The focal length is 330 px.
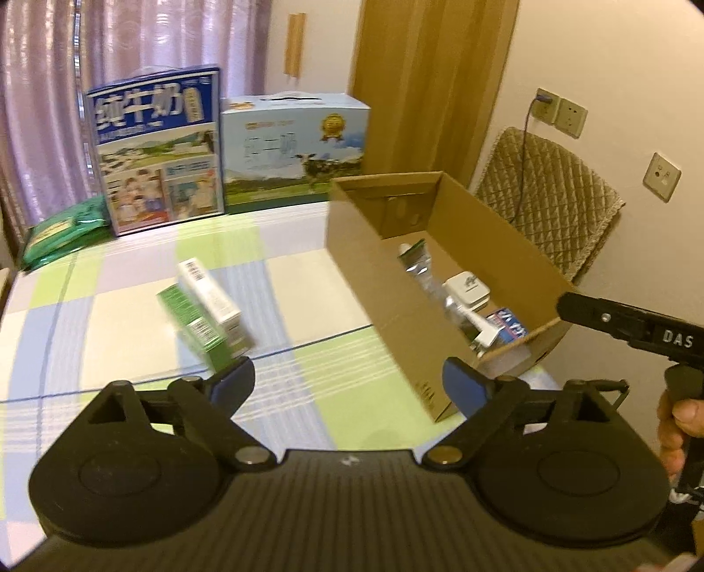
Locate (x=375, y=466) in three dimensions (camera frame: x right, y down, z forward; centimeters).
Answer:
(0.5, 3.6, 5.8)

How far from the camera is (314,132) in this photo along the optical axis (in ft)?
1.78

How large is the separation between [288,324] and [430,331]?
193 mm

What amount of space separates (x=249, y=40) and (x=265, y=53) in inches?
3.84

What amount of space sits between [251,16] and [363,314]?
51.36 inches

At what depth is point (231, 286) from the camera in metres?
0.46

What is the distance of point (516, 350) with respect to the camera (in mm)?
288

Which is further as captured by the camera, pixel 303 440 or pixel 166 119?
pixel 166 119

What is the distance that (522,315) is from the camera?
44.5 cm

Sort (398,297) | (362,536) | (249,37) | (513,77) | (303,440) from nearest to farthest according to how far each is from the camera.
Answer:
(362,536), (303,440), (398,297), (513,77), (249,37)

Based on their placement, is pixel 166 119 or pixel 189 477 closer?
pixel 189 477

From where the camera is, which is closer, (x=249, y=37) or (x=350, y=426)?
(x=350, y=426)

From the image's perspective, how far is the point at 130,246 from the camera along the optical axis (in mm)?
486

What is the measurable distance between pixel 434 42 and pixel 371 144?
0.32 meters

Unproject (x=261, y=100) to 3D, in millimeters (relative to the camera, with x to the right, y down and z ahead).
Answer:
(-160, -327, 512)

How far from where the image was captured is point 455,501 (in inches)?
1.84

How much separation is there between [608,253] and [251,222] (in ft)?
2.78

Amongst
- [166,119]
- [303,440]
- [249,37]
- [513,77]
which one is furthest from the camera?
[249,37]

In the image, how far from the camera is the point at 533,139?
73.2cm

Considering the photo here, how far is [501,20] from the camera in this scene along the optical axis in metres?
0.63

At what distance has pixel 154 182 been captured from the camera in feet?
1.55

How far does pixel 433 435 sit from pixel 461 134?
2.822 feet

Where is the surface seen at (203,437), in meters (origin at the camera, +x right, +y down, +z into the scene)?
(-0.034, 0.036, 0.064)
